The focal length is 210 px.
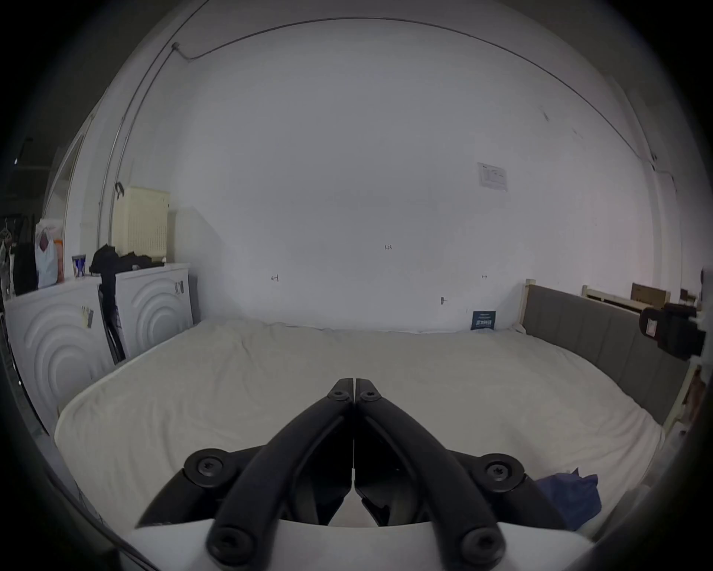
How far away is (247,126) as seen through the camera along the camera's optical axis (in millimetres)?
1033

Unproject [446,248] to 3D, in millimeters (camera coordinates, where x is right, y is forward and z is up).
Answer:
(513, 1135, 217)

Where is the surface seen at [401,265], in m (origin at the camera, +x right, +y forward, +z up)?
(0.252, 1.157, 0.115)

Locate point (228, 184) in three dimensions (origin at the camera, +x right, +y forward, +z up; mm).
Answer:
(-827, 1107, 658)

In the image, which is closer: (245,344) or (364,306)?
(245,344)

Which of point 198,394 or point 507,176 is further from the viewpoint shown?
point 507,176

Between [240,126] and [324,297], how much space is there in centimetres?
132.1

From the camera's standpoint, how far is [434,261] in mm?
1148

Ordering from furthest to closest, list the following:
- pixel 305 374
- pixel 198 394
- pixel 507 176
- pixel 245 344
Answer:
1. pixel 507 176
2. pixel 245 344
3. pixel 305 374
4. pixel 198 394

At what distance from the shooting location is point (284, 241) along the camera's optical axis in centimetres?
115.5

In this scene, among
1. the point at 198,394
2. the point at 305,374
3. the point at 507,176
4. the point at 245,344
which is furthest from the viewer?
the point at 507,176

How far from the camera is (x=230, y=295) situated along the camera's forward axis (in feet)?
3.99

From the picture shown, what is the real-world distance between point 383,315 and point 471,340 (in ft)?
1.67

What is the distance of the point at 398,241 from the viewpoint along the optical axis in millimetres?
1138

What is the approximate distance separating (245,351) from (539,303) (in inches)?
60.93

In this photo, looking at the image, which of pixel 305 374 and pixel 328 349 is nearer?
pixel 305 374

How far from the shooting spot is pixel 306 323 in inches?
48.04

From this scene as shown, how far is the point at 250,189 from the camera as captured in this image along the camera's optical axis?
1.11 meters

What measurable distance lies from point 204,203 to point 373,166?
114.2 cm

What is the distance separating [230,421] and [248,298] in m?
0.93

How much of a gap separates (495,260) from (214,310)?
1.87 meters

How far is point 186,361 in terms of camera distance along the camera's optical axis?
0.60 meters

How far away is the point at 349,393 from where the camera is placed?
0.305 feet
